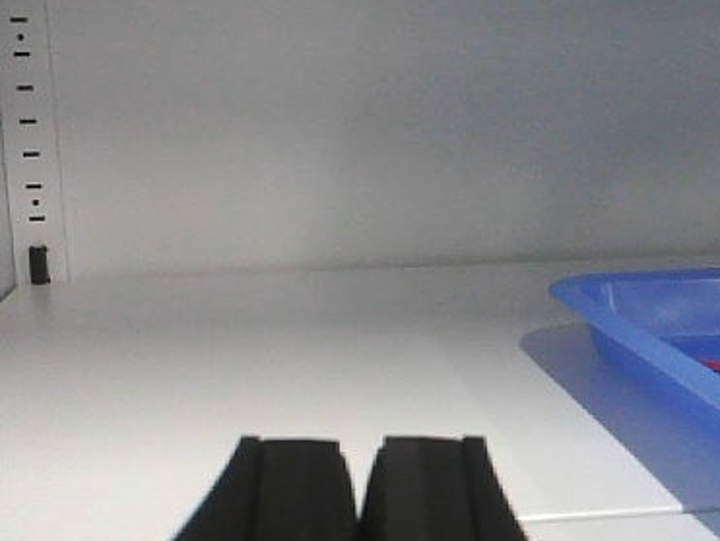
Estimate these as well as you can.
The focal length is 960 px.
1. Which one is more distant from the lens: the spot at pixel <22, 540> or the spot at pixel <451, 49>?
spot at pixel <451, 49>
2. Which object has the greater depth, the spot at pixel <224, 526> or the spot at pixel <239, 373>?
spot at pixel <239, 373>
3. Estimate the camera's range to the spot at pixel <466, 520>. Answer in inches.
3.8
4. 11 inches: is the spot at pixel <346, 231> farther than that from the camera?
yes
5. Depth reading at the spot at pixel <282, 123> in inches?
23.5
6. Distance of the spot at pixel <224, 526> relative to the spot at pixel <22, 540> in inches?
7.9
